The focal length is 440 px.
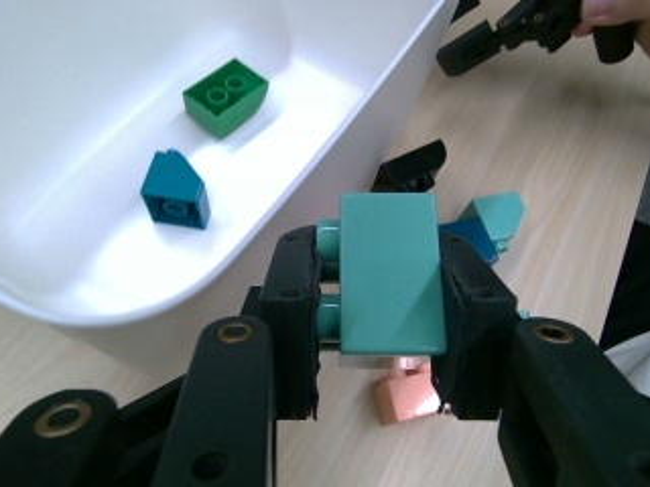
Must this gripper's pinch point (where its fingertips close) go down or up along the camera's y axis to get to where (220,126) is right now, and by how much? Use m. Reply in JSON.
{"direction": "up", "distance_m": 0.083}

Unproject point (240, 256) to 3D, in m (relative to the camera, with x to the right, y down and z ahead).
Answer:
(-0.017, 0.003, 0.091)

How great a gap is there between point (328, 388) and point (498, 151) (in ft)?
0.702

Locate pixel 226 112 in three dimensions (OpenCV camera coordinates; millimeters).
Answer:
(-62, -83, 280)

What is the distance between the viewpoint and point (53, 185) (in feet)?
0.870

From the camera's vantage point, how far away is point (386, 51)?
0.971ft

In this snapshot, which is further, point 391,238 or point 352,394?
point 352,394

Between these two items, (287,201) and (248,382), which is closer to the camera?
(248,382)

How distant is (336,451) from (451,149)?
0.219m

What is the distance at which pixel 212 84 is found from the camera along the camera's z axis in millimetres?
296

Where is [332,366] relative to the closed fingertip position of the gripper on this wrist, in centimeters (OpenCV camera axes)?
(-0.8, 6.0, 13.0)

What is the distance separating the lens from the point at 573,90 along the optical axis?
0.364 metres

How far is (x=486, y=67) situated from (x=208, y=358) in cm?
37.4

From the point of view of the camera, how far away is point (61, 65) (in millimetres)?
246

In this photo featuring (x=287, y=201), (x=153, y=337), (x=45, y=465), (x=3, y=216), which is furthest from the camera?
(x=3, y=216)

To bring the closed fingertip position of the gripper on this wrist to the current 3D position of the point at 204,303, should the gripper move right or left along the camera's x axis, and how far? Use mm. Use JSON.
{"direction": "left", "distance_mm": 42}

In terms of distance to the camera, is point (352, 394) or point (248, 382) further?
point (352, 394)

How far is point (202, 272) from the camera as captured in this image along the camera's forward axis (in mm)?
254

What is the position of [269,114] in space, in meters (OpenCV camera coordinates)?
(-0.039, -0.091, 0.312)

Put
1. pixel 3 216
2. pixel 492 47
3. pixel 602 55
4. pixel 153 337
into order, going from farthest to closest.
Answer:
pixel 602 55, pixel 492 47, pixel 3 216, pixel 153 337

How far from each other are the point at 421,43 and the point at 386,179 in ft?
0.366

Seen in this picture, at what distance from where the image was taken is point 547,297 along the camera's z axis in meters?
0.276

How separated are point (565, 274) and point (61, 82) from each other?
0.327m

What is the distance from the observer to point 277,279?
84 millimetres

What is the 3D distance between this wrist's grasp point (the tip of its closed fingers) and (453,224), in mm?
158

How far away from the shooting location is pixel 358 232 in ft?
0.318

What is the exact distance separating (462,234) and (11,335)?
252mm
